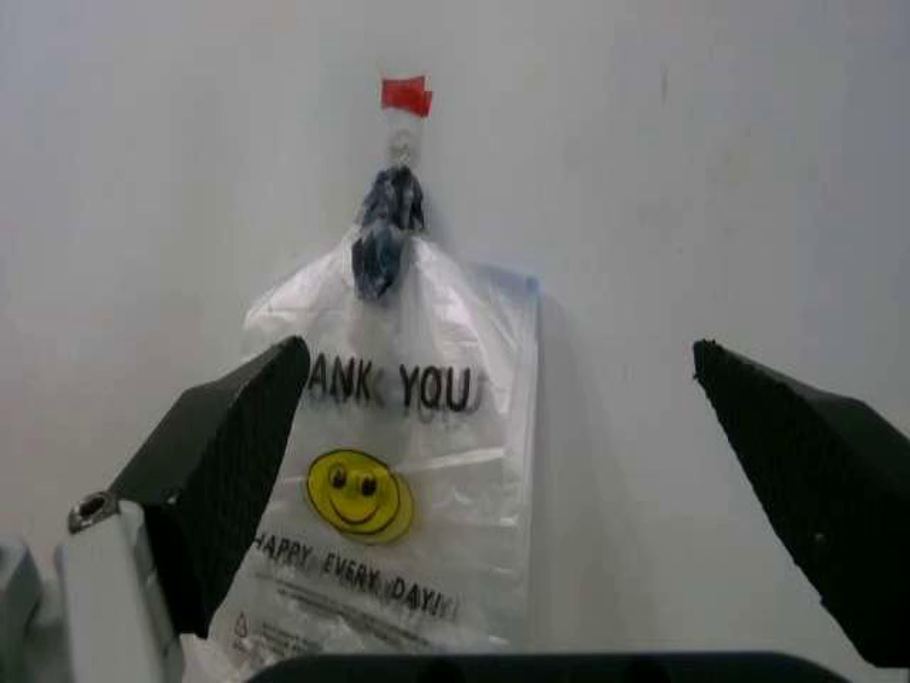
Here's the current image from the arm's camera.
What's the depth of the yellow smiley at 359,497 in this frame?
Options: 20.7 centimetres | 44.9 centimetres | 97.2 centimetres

44.9 centimetres

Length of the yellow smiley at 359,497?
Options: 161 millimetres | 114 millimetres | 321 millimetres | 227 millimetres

114 millimetres

